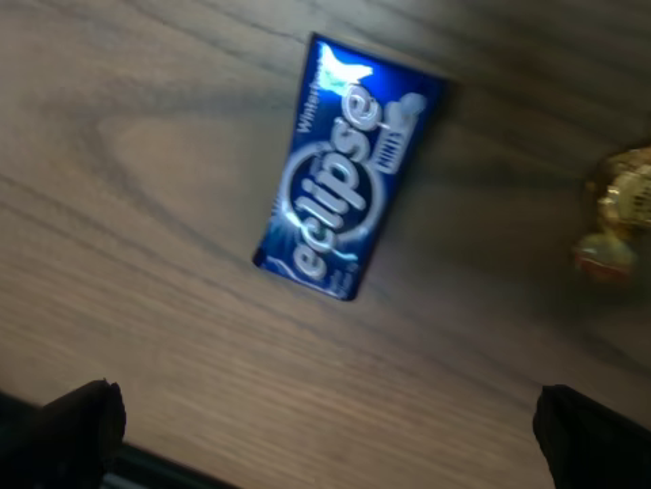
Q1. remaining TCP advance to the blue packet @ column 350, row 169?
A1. 2.1 in.

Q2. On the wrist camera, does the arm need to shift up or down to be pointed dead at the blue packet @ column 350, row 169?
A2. Up.

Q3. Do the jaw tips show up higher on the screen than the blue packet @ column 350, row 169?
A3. No.

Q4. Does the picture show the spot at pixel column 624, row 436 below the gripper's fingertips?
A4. Yes.

